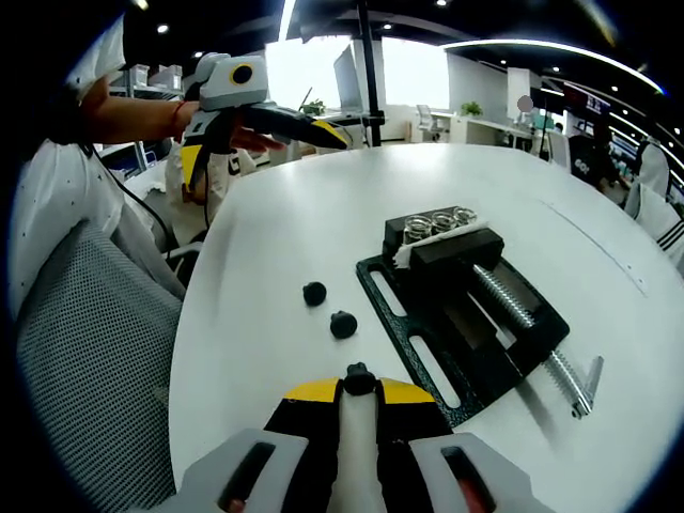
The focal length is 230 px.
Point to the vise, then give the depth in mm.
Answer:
[470, 294], 147 mm

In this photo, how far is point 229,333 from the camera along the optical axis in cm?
16.0

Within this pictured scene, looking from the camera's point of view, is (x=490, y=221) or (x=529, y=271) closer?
(x=529, y=271)

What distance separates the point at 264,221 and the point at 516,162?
0.746 metres

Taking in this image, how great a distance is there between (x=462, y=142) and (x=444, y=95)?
177.6cm

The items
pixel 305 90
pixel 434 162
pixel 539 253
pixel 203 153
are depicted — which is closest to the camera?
pixel 203 153

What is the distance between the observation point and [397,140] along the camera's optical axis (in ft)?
13.913

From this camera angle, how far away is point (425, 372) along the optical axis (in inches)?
4.87

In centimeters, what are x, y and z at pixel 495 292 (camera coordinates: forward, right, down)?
(12.5, 9.2, 1.4)

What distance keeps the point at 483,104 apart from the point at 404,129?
2.267 m

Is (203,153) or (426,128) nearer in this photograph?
(203,153)

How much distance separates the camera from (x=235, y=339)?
15.6cm

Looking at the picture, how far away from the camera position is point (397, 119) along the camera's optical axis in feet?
12.579

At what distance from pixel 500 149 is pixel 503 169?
0.407 metres

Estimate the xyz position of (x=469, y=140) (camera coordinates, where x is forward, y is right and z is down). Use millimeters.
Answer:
(2905, 1912, -2123)

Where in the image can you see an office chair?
[86,353]

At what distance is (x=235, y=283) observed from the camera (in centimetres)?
20.5

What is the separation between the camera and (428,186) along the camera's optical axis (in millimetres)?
350

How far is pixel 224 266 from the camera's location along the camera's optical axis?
228mm
